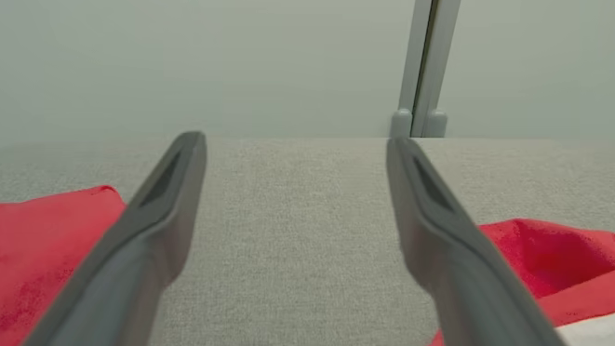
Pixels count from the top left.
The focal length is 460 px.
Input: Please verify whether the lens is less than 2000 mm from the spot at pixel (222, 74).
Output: yes
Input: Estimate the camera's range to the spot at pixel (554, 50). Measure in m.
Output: Seen from the camera, the spot at pixel (554, 50) lies at a depth of 0.853 m.
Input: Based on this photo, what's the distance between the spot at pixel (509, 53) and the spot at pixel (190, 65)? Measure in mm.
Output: The direct distance between the spot at pixel (509, 53) and the spot at pixel (190, 65) works out to 591 mm.
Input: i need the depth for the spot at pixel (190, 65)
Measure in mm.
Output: Along the camera's viewing axis, the spot at pixel (190, 65) is 788 mm out.
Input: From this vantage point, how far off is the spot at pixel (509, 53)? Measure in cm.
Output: The camera sees the spot at pixel (509, 53) at a depth of 84.8 cm.
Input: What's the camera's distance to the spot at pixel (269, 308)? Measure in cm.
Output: In camera coordinates, the spot at pixel (269, 308) has a depth of 29.2 cm.
